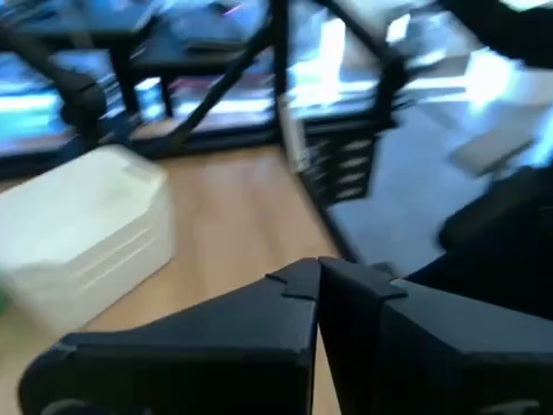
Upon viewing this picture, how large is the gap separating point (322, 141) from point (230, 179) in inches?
10.69

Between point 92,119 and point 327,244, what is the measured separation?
1.552 feet

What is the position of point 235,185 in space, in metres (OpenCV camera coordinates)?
(-0.079, -0.044, 0.731)

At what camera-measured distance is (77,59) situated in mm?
985

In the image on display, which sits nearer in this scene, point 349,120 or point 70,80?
point 70,80

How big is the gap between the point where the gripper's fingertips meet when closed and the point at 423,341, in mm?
58

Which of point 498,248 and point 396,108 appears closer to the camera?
point 498,248

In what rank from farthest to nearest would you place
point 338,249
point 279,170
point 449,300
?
point 279,170 > point 338,249 > point 449,300

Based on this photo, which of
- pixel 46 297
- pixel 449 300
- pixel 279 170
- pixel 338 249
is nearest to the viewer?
pixel 449 300

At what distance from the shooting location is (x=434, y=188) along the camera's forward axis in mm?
2222

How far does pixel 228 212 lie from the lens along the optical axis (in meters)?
0.66

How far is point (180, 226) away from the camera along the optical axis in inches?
24.71

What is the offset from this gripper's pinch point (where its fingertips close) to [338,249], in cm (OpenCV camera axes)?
(8.6, 4.6, 47.9)

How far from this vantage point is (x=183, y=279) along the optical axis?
53.8cm

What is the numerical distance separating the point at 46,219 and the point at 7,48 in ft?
1.16

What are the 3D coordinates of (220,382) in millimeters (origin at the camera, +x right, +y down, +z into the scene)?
(-5, 17, 36)

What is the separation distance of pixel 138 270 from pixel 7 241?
161mm

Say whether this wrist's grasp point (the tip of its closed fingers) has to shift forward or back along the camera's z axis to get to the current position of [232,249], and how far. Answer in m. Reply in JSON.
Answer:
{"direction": "forward", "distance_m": 0.478}

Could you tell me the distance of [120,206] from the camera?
593 millimetres

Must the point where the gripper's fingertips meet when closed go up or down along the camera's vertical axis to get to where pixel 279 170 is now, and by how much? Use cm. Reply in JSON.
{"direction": "up", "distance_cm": 9.8}

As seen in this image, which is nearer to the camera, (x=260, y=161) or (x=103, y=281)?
(x=103, y=281)

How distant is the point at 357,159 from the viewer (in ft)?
3.09

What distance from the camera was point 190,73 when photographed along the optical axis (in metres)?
1.13

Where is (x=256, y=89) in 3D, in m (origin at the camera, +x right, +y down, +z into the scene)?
(-0.043, -0.254, 0.807)

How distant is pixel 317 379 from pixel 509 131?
0.94 meters

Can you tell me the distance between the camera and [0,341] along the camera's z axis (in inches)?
18.09

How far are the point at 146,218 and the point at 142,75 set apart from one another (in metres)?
0.76
